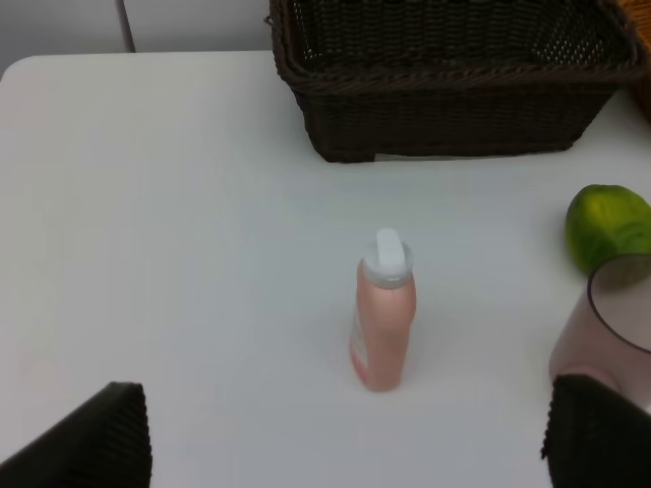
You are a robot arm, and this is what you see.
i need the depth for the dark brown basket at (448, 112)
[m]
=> Around 0.486 m.
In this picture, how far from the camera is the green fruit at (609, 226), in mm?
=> Around 434 mm.
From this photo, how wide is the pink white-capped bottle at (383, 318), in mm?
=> Around 34 mm.
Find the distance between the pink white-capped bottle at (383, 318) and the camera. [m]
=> Around 0.343 m.
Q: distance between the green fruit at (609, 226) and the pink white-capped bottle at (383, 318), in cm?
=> Around 19.6 cm.
